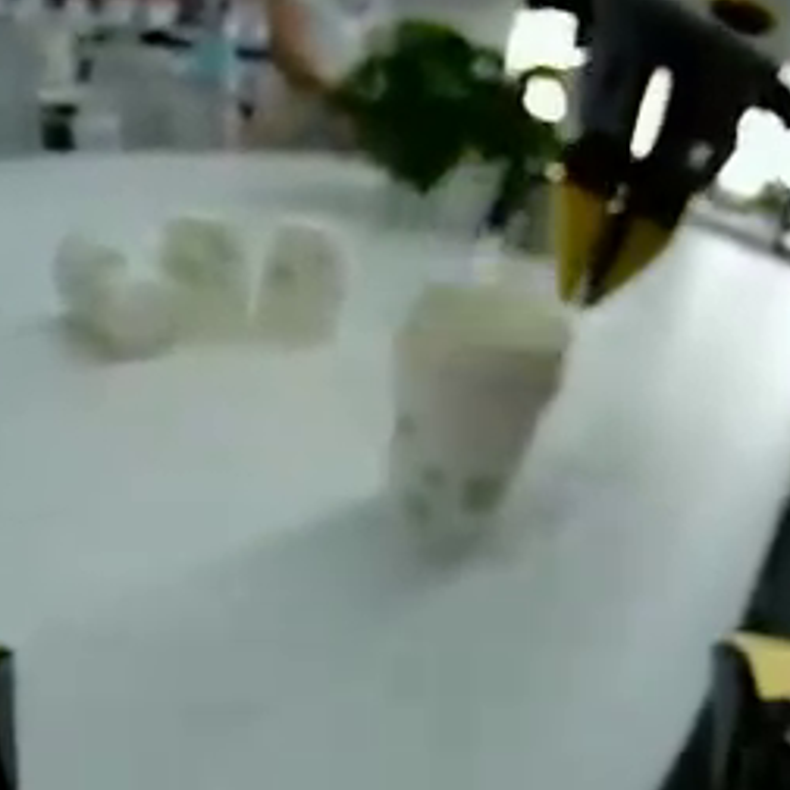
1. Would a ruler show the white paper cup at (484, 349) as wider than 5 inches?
no
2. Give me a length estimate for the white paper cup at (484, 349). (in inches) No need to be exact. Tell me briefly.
I'd guess 4 inches.
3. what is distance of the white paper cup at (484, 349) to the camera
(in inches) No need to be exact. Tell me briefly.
I'd say 10 inches.
